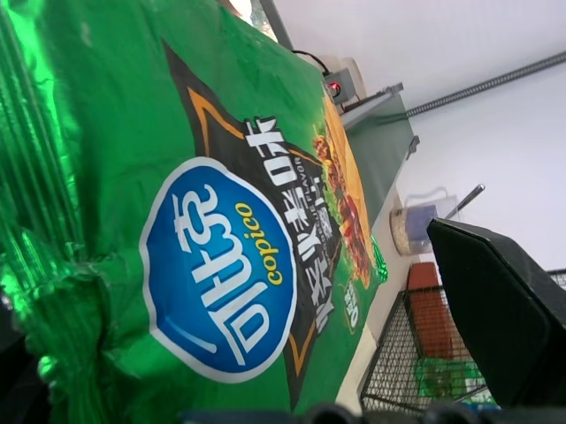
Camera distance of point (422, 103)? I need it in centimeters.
~83.5cm
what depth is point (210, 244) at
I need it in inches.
~3.3in
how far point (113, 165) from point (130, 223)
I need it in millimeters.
~12mm
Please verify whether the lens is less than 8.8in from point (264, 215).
yes
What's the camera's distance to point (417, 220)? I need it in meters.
~0.627m
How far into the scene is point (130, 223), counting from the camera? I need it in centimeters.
~7.1cm
